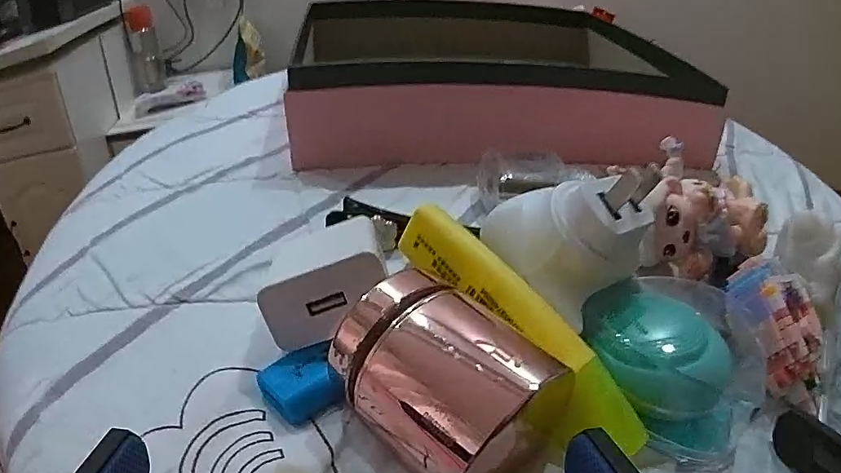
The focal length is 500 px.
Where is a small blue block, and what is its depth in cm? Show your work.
Pixel: (294, 384)
Endpoints: (288, 354), (314, 418)
Span in pixels = √((314 - 288)² + (418 - 354)²) = 69 px
True span ≈ 2.1 cm
Depth = focal length · true span / span in pixels = 500 · 2.1 / 69 = 15.2 cm
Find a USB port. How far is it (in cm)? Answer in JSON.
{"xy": [320, 303], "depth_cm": 15.2}
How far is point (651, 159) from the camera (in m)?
0.27
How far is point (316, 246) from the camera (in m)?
0.17
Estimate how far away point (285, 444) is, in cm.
13.8
